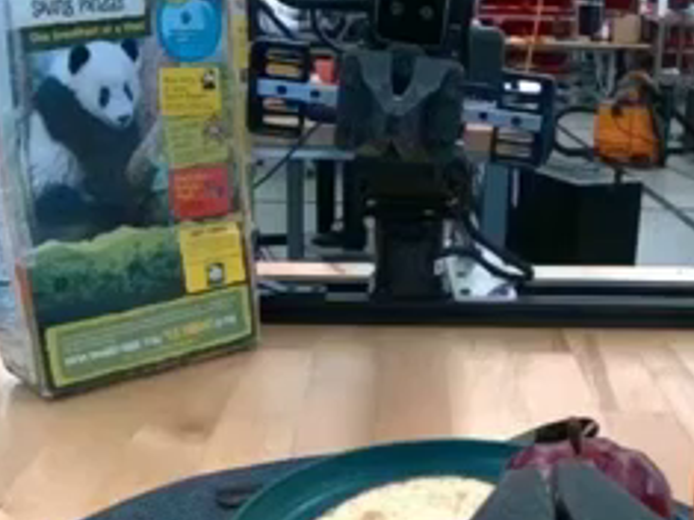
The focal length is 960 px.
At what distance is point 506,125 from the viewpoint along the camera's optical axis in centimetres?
61.3

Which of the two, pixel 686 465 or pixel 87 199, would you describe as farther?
pixel 87 199

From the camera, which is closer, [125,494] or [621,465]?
[621,465]

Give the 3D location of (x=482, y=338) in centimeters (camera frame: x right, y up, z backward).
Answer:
(10.6, -6.1, -73.3)

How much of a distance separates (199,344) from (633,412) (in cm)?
30.0

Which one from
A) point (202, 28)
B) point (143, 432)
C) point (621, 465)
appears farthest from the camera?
point (202, 28)

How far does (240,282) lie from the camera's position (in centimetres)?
69.8

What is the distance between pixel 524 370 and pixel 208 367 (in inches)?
8.77

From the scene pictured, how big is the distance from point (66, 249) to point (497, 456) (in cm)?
30.1

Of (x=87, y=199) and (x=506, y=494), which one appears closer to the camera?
(x=506, y=494)

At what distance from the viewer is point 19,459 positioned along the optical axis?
54.3 cm

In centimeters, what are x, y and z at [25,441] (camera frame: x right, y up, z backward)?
(-18.5, -10.6, -56.5)

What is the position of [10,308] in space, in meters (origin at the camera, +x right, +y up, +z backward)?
(-0.205, -0.032, -0.608)

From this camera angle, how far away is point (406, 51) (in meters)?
0.582

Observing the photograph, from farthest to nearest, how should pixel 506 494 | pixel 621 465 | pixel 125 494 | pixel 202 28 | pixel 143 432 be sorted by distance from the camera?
pixel 202 28, pixel 143 432, pixel 125 494, pixel 621 465, pixel 506 494

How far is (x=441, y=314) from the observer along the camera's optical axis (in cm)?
76.2

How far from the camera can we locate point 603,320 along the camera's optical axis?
0.754 m

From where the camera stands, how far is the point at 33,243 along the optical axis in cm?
60.2

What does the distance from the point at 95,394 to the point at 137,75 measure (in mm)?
206

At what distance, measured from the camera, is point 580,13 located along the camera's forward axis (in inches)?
221.60

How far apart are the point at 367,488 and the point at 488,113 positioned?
0.261m

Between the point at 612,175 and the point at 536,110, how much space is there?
8.691 feet

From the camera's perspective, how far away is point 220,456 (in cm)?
54.1
